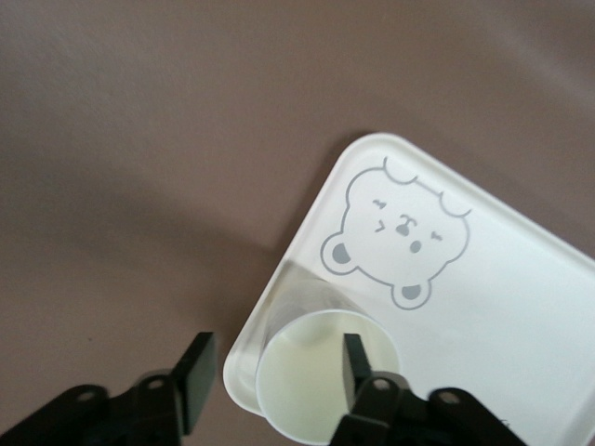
Please report the left/right offset of the tray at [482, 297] from the gripper. Give it in centimetres. Reply in plain English. 14.9 cm to the right or so.
The cup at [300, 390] sideways from the fingers: how far? Give it in centimetres. Reply in plain English. 1.0 cm to the right.
Need the vertical delta between the gripper's pointing axis and the cup in end-effector coordinates. Give it in centimetres. Reply in plain English. Target offset 4.0 cm down.
